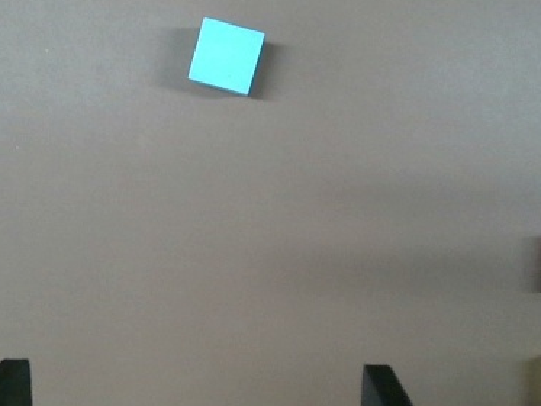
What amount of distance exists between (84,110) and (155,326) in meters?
0.249

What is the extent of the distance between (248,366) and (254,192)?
19.7 centimetres

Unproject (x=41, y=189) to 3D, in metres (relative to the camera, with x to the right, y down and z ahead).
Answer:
(-0.247, -0.015, 0.590)

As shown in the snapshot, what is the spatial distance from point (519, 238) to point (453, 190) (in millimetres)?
93

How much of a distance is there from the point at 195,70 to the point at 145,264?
0.728ft

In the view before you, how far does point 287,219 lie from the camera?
61.3cm

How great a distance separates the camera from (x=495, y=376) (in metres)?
0.658

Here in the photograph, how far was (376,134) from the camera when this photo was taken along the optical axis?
60.4 cm

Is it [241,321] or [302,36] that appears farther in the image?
[241,321]

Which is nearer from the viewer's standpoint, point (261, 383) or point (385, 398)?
point (385, 398)

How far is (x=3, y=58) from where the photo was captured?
0.565 metres

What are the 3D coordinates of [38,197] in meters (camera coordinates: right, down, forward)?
(-0.251, -0.006, 0.591)

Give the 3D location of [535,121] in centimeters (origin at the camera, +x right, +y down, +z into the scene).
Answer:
(28.2, -8.8, 61.3)

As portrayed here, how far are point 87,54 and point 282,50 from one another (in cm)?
20.3

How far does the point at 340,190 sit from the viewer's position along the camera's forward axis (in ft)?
2.005

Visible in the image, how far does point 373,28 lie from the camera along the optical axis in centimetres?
58.6

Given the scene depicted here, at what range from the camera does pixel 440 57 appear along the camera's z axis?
0.596 meters

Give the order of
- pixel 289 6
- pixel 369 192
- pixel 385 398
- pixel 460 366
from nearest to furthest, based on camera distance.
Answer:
pixel 385 398 → pixel 289 6 → pixel 369 192 → pixel 460 366

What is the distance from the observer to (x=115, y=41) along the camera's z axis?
22.44 inches

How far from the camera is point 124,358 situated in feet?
2.054

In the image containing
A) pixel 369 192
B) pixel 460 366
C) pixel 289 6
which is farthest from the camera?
pixel 460 366

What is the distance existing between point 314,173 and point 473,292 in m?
0.223

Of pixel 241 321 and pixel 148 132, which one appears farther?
pixel 241 321
